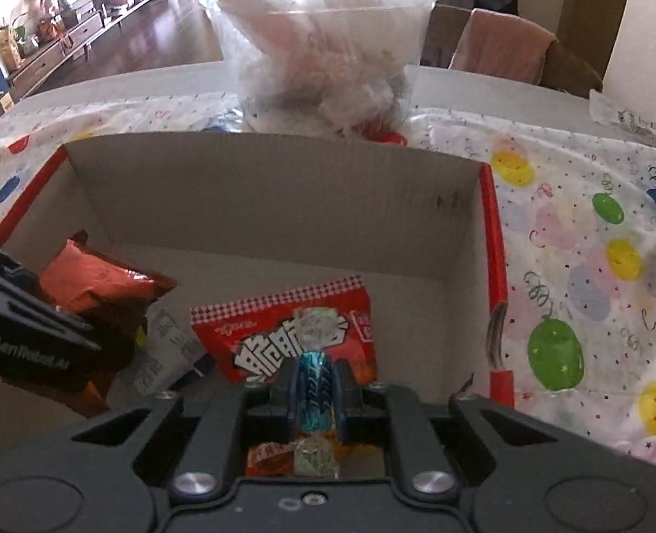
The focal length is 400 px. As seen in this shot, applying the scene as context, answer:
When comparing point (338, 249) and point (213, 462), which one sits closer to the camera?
point (213, 462)

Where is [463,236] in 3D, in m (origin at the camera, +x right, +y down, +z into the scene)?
(0.081, -0.018, 0.231)

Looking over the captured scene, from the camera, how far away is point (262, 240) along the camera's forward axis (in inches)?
11.17

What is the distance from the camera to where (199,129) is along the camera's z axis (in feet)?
1.355

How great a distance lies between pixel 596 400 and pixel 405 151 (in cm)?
20.8

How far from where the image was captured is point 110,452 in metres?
0.058

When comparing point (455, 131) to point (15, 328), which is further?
point (455, 131)

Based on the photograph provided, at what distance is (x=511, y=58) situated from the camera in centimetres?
58.3

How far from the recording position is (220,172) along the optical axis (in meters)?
0.243

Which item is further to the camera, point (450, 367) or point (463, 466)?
point (450, 367)

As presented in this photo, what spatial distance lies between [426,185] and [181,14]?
4.007 meters

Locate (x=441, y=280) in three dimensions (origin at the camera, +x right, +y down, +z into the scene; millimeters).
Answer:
(81, 10, 279)

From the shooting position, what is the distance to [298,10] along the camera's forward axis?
0.271 m

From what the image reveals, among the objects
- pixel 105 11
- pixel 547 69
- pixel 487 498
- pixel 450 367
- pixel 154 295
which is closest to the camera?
pixel 487 498

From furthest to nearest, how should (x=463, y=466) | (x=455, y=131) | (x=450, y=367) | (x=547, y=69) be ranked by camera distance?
(x=547, y=69)
(x=455, y=131)
(x=450, y=367)
(x=463, y=466)

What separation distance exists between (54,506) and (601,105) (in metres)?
0.667

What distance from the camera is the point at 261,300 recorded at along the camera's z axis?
225mm

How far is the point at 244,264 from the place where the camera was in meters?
0.297

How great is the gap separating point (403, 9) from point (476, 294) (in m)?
0.243

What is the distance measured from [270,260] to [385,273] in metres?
0.085

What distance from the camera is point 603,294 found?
0.890 ft

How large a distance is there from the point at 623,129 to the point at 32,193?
656mm

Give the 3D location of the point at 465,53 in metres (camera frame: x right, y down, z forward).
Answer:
(0.252, -0.385, 0.628)
